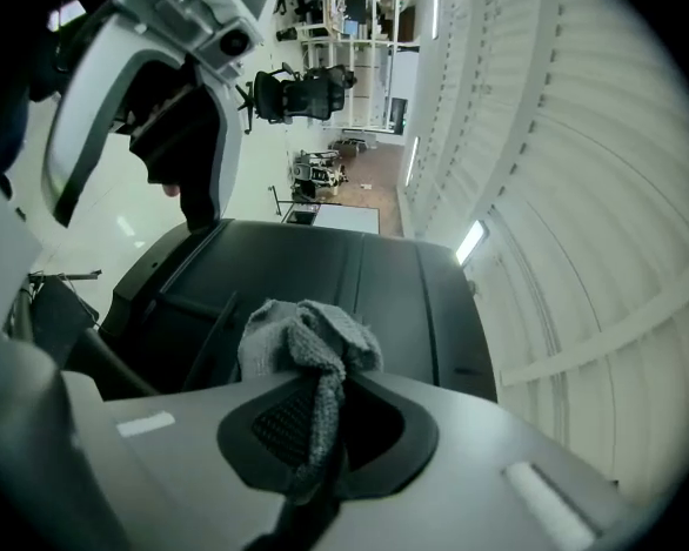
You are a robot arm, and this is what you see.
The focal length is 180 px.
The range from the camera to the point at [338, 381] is 8.4 cm.
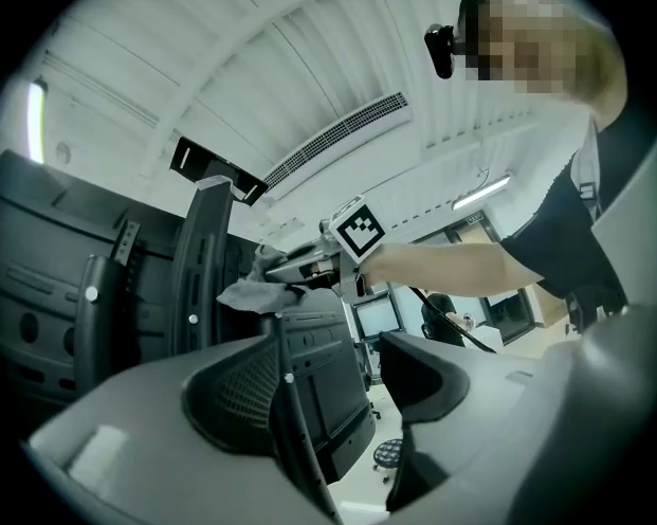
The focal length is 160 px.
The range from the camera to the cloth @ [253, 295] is 21.8 cm.
